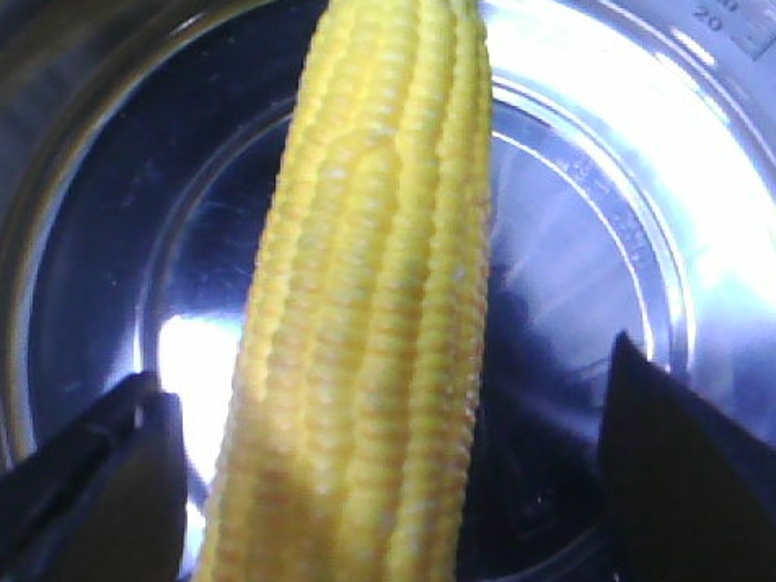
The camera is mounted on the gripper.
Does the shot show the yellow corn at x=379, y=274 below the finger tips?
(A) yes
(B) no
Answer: B
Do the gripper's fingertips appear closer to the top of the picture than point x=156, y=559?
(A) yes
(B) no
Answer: A
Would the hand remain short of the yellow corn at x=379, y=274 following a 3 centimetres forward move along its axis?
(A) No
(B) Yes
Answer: A
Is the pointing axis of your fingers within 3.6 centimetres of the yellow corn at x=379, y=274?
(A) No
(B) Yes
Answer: B
